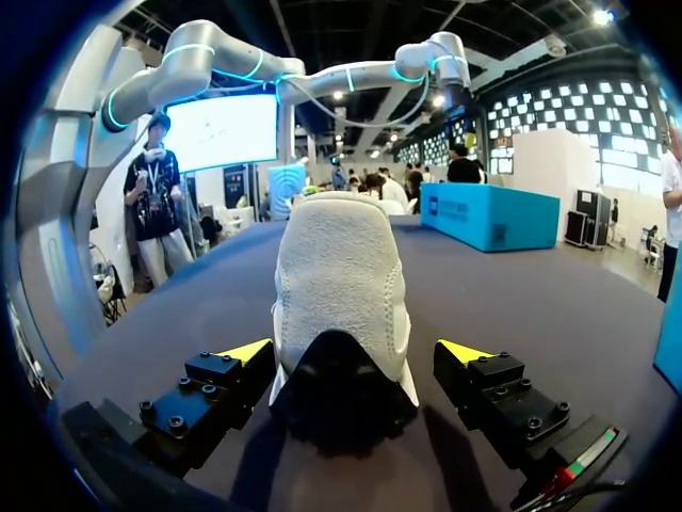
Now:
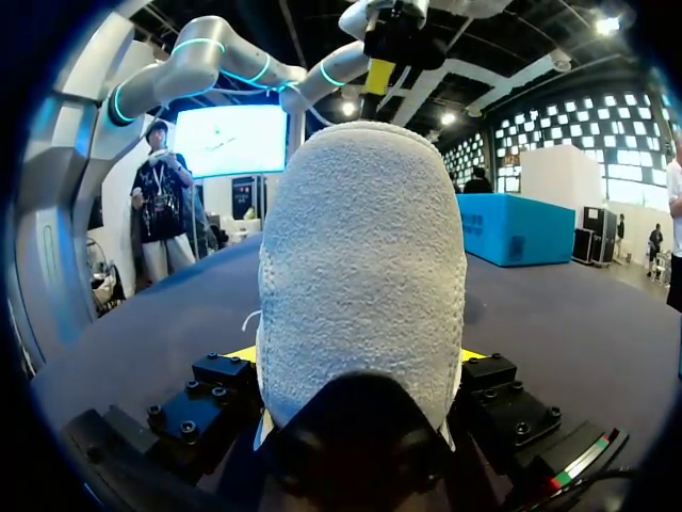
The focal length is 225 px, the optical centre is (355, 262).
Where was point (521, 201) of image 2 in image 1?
[504, 191]
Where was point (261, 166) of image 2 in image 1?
[253, 156]
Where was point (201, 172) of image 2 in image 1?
[193, 165]
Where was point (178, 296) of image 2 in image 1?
[188, 292]
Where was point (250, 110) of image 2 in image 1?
[241, 101]
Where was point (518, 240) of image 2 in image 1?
[500, 228]
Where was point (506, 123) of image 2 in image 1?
[499, 105]
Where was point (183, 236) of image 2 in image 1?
[178, 231]
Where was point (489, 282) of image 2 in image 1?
[471, 267]
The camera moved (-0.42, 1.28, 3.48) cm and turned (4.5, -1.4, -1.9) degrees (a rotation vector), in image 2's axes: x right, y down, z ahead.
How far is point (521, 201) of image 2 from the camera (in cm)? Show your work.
Match in image 1: (504, 191)
Lens distortion: too large to triangulate
Estimated depth ≈ 33.7 cm
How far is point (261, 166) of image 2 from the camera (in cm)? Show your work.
Match in image 1: (253, 156)
Lens distortion: too large to triangulate
Estimated depth ≈ 166.1 cm
